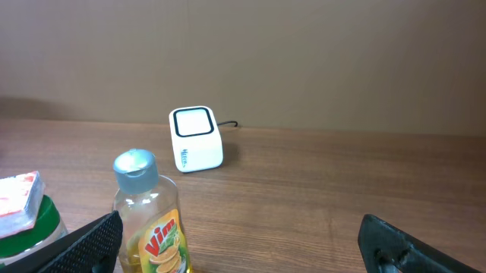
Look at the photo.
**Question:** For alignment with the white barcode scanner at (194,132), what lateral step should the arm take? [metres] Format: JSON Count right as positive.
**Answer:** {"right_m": -0.088}

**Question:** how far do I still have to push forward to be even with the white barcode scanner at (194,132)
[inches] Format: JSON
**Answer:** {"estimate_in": 13.9}

